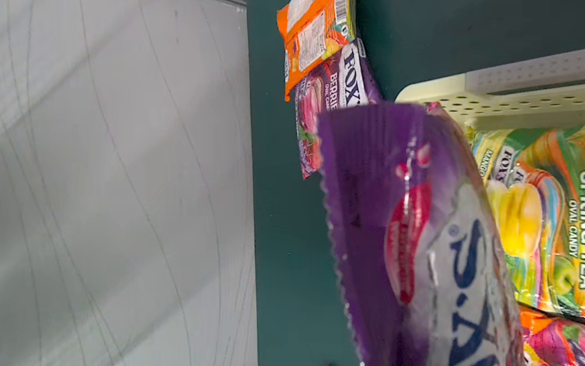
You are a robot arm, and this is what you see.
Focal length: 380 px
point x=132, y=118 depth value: 62 centimetres
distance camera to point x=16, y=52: 56 centimetres
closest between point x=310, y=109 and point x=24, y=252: point x=310, y=109
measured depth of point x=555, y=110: 23 centimetres
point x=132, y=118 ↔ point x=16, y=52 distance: 14 centimetres
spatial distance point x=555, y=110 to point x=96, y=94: 58 centimetres
